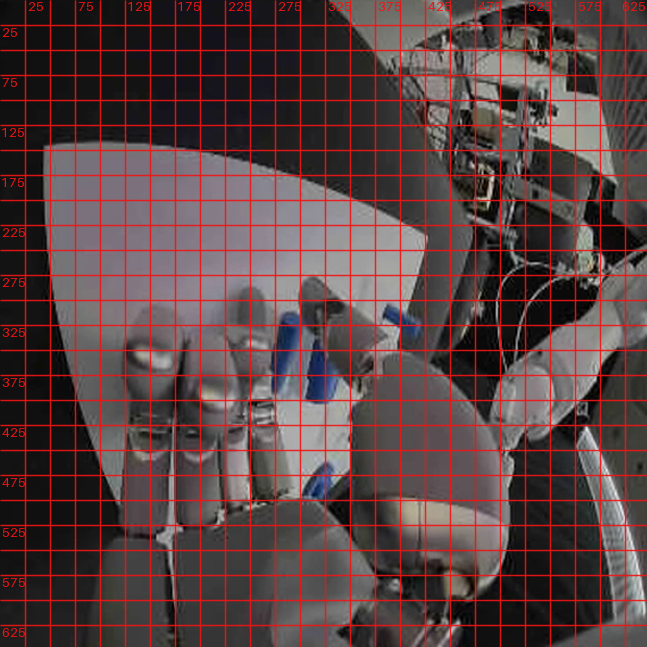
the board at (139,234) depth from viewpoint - 8.1 cm.
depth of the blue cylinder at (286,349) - 15.4 cm.
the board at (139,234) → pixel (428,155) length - 30.6 cm.
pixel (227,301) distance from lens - 12.8 cm.
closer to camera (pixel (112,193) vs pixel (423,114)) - Pixel (112,193).
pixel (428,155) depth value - 26.2 cm.
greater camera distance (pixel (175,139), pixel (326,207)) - Pixel (326,207).
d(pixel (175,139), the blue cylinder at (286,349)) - 11.4 cm.
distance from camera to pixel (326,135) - 14.3 cm.
